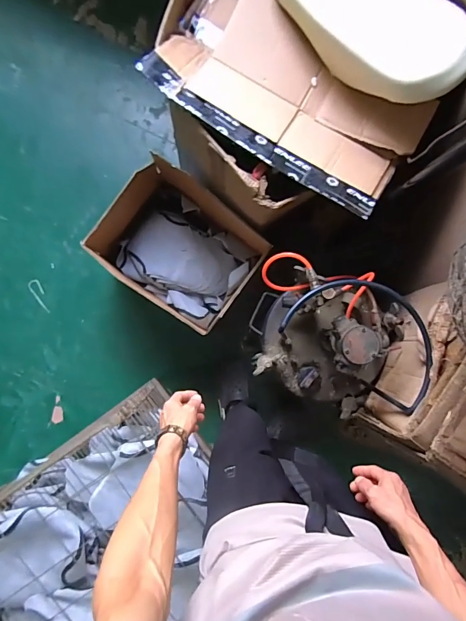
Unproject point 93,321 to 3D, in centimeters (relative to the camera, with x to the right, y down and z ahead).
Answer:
(-51.1, 4.7, 136.0)

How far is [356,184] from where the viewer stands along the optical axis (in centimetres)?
84.8

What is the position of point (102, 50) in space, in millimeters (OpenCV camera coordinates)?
(-476, -939, 1410)

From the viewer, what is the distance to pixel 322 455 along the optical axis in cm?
130.3

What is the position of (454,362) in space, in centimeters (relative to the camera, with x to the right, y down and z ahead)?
(42.4, 10.3, 69.1)

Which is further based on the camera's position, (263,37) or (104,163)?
(104,163)

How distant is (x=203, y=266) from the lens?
1.29m

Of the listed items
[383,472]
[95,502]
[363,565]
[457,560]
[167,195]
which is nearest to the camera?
[363,565]

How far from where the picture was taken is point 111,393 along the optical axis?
1.39 m

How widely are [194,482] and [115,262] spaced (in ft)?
2.44

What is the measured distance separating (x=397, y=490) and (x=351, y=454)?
2.633ft

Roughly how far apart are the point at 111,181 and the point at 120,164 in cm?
7.6

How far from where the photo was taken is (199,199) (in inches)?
48.37

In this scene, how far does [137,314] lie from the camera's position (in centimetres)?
138.5

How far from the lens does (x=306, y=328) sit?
0.95 m

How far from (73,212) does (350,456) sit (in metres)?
1.35

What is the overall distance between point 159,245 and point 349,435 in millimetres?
962

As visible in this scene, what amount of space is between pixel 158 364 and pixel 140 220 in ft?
1.75

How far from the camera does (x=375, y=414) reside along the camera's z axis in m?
0.91

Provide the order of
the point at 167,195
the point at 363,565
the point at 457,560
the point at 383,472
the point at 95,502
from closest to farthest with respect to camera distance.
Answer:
the point at 363,565 → the point at 383,472 → the point at 95,502 → the point at 167,195 → the point at 457,560

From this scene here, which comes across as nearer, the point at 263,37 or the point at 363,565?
the point at 363,565

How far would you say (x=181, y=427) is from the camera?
60.2 centimetres

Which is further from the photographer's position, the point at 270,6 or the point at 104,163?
the point at 104,163
